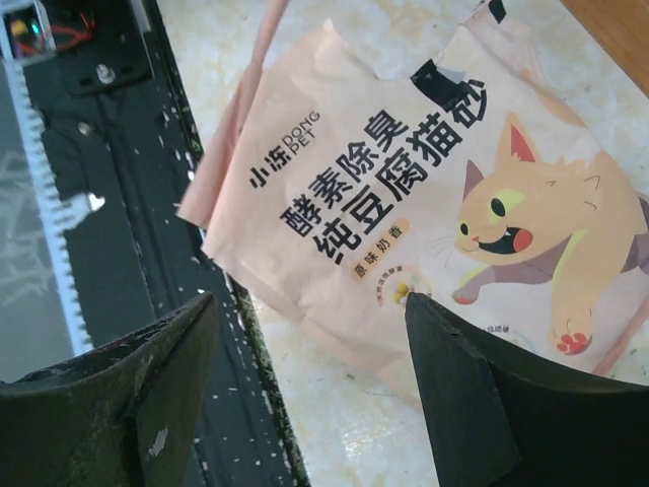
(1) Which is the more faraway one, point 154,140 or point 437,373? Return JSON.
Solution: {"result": "point 154,140"}
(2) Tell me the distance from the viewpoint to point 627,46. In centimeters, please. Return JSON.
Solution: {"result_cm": 33.8}
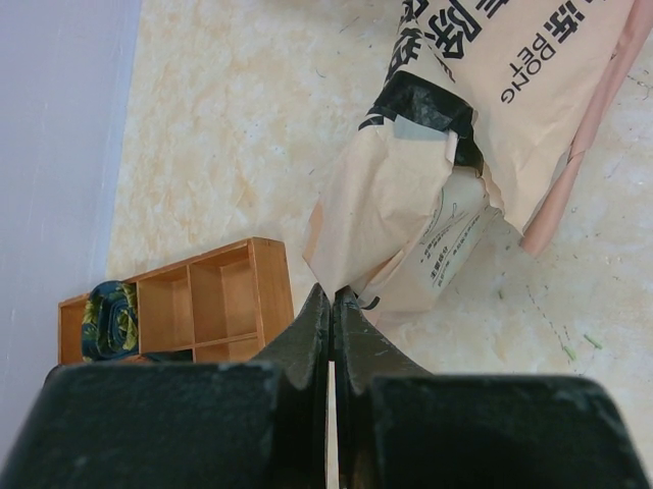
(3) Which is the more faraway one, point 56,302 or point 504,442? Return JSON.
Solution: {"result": "point 56,302"}
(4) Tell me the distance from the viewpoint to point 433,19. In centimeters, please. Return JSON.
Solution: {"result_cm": 17.4}
